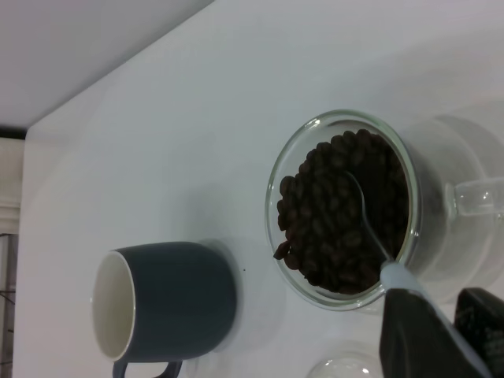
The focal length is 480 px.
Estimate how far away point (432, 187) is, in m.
0.257
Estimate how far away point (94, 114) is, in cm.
64.3
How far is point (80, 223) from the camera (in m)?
0.648
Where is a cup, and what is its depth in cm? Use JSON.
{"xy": [163, 301], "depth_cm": 33.5}
